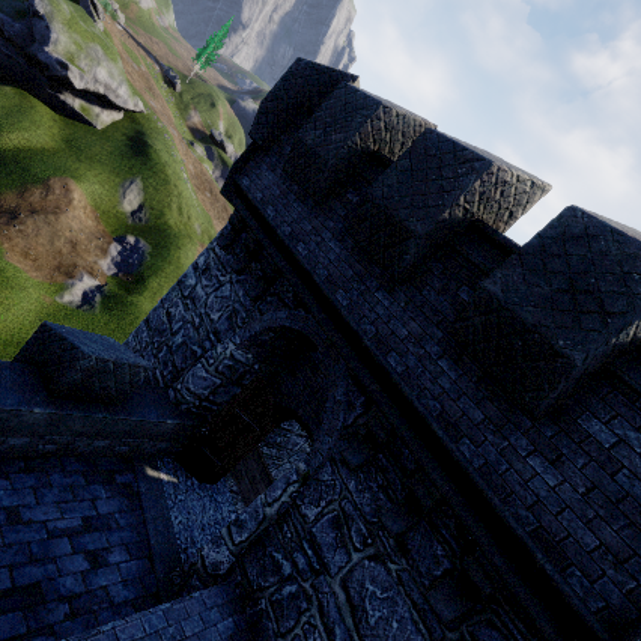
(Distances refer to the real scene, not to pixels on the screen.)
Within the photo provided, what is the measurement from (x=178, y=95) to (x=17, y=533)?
71384 mm

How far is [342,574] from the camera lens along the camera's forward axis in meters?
6.08

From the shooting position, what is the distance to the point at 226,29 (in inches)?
2650

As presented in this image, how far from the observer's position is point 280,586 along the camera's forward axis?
21.3ft

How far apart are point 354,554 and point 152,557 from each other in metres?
3.47

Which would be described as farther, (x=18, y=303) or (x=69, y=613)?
(x=18, y=303)

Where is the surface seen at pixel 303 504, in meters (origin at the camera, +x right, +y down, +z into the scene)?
(-0.27, 2.65, 6.82)

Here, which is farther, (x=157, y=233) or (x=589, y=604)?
(x=157, y=233)

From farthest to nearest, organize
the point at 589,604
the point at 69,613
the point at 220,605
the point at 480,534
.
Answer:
the point at 220,605
the point at 69,613
the point at 480,534
the point at 589,604

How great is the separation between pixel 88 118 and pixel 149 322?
39109mm

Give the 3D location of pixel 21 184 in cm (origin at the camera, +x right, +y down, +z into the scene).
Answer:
(-2190, -998, 3337)

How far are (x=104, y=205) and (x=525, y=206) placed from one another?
3876 cm

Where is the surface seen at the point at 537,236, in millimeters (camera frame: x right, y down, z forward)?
(2261, -873, 5438)

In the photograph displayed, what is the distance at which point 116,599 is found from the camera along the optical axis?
6.34 metres

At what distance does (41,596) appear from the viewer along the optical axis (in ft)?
18.3

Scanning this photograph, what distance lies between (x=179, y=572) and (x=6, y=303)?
24484mm

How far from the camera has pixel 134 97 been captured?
154 ft

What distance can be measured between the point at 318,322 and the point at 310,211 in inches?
89.1

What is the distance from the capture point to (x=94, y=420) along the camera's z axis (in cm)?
729

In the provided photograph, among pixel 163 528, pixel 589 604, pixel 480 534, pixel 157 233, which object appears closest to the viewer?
pixel 589 604

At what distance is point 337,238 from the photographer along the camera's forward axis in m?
7.97

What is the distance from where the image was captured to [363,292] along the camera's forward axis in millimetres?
7183

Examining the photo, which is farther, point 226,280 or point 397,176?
point 226,280
